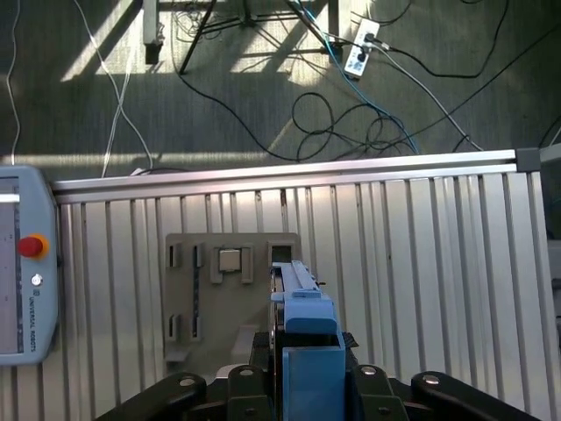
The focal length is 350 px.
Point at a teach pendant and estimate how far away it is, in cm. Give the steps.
Pixel: (22, 264)
Opposite edges: (29, 166), (29, 364)
Size in pixels = 364 - 166 = 198 px
Physical size ≈ 29.2 cm
Distance = focal length * physical size / size in pixels = 350 * 29.2 / 198 = 51.6 cm
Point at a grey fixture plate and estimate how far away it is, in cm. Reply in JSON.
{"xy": [197, 299], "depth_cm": 53.2}
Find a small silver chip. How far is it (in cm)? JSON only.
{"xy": [230, 260], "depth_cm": 53.2}
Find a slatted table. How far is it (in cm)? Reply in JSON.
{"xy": [421, 264], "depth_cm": 55.1}
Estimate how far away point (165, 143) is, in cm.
140.6
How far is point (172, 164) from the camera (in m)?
1.402
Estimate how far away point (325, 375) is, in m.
0.116
